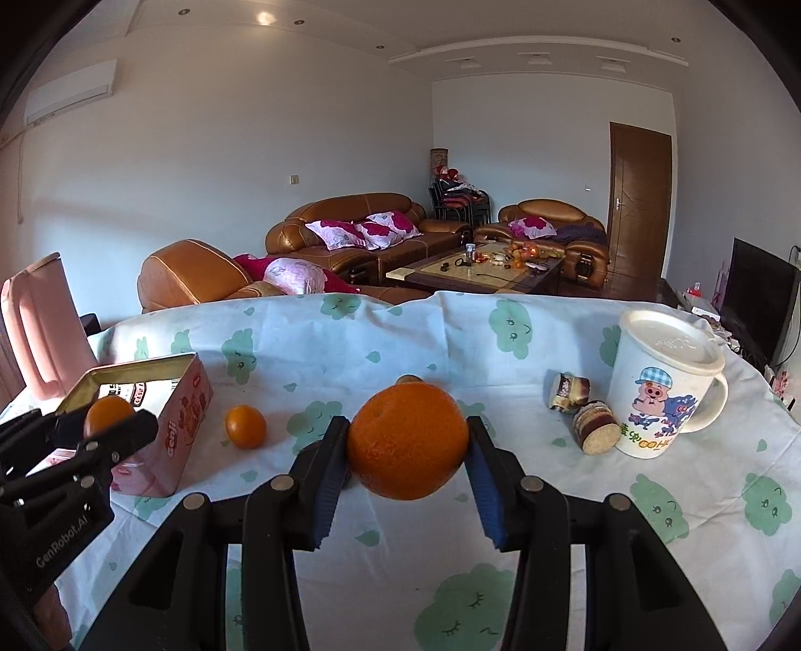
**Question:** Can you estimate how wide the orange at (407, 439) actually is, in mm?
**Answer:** Roughly 43 millimetres

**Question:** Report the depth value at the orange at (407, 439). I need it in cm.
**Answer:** Roughly 9.6 centimetres

